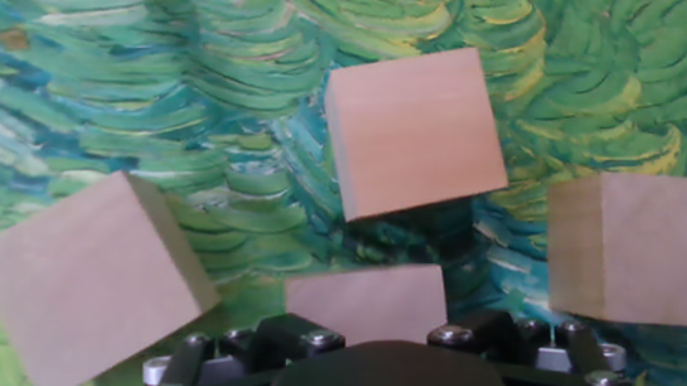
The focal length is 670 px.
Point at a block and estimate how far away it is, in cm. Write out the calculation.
Pixel: (89, 274)
Edges: (52, 206), (133, 354)
Size in the image = √((133 - 52)² + (354 - 206)²) = 169 px
Actual size ≈ 5.8 cm
Distance from the camera = focal length · actual size / size in the image = 670 · 5.8 / 169 = 23.0 cm
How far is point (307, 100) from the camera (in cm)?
31.4
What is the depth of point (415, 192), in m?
0.256
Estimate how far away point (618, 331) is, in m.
0.317
